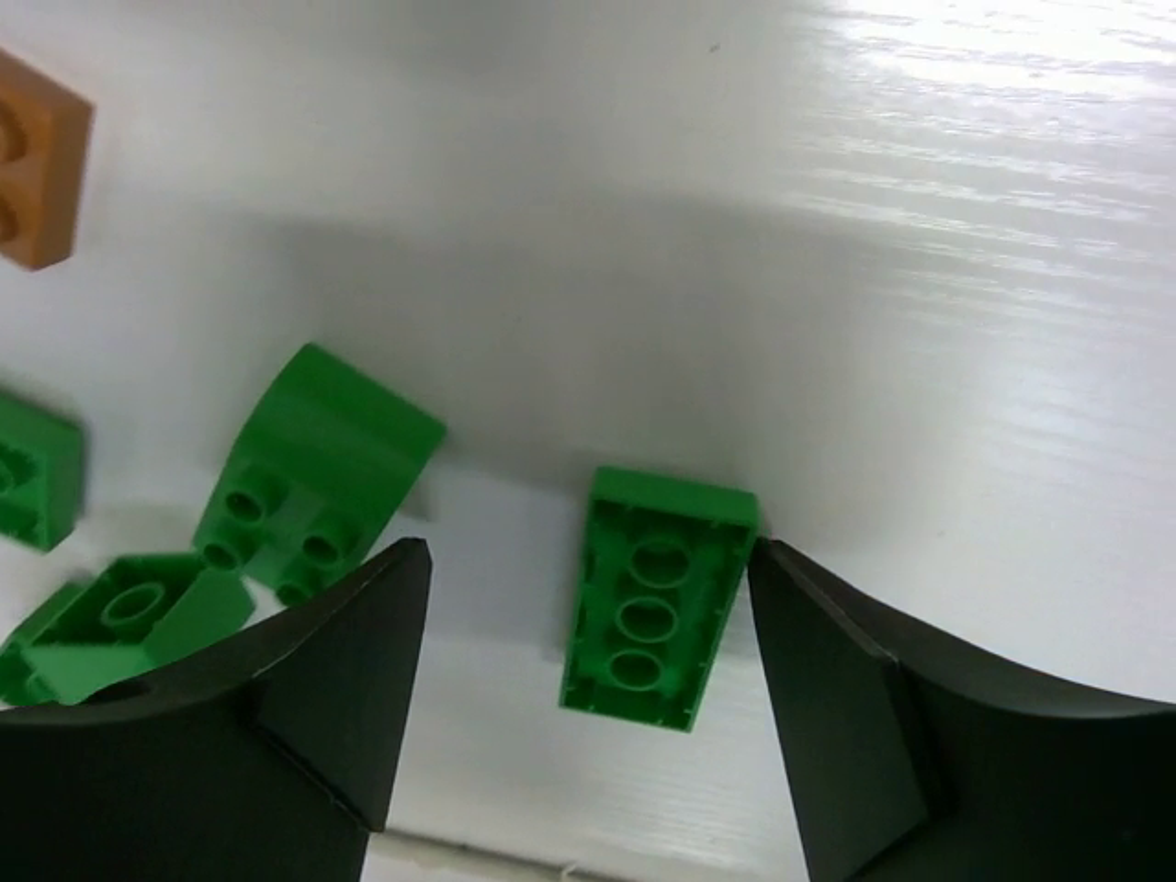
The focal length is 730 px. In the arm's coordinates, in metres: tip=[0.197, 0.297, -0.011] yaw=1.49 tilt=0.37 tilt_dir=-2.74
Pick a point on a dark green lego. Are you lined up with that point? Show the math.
Dark green lego: at (667, 541)
Going straight down, the gripper lands at: (587, 554)
Offset right in the picture ≈ 0.017 m
Offset up in the picture ≈ 0.010 m
Picture right, in the arm's axes = (cos(yaw), sin(yaw)) = (cos(1.49), sin(1.49)) = (0.081, 0.997)
Picture up, in the arm's axes = (-sin(yaw), cos(yaw)) = (-0.997, 0.081)
Move = offset right × picture right + offset up × picture up = 0.017 × (0.081, 0.997) + 0.010 × (-0.997, 0.081) = (-0.009, 0.018) m
Target = tip + move = (0.197, 0.297) + (-0.009, 0.018) = (0.188, 0.315) m
Length of the move = √((-0.009)² + 0.018²) = 0.02012 m
Lined up (within 0.02 m)? 0.02012 ≥ 0.02, so no
